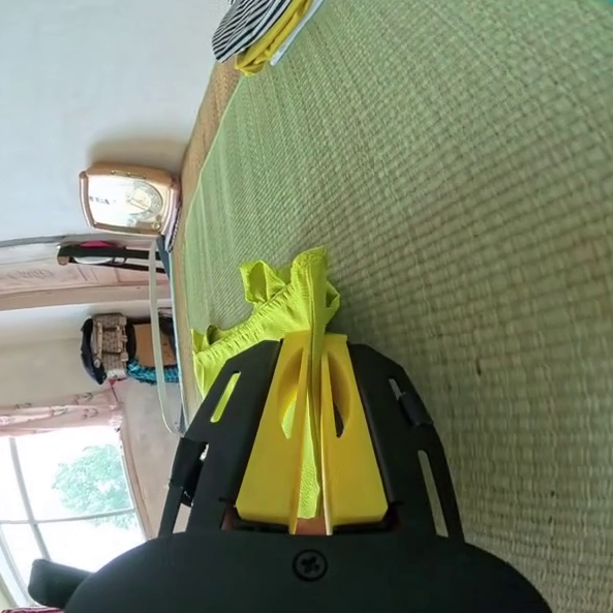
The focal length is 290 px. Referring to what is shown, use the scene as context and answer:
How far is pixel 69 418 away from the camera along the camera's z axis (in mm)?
2060

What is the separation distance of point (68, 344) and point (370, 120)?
318.6 cm

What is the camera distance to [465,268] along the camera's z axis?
5.23 inches

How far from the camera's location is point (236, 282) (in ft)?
1.44

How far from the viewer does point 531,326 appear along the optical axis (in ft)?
0.34

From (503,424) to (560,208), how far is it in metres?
0.10

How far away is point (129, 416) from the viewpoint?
2411mm

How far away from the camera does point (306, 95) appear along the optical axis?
25.6 cm

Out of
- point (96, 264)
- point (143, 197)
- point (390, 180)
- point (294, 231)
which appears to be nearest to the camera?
point (390, 180)

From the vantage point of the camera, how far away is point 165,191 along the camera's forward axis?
89.0 centimetres

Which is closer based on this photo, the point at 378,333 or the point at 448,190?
the point at 448,190

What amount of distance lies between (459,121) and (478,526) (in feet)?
0.71

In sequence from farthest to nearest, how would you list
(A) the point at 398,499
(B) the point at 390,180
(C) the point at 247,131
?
(C) the point at 247,131 → (B) the point at 390,180 → (A) the point at 398,499

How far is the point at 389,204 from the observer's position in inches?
6.96

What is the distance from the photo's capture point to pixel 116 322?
6.557ft

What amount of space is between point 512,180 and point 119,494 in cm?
355.1

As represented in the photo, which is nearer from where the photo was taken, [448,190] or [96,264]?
[448,190]

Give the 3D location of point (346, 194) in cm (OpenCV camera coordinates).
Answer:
(3.0, -8.5, 21.2)

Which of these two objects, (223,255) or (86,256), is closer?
(223,255)

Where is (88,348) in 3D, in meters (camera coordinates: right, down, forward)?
(-1.634, 0.272, 1.802)

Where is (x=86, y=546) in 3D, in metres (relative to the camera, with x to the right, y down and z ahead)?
(-2.411, 2.453, 1.860)

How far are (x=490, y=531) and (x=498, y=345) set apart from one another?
0.10m

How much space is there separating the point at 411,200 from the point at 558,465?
15.8cm
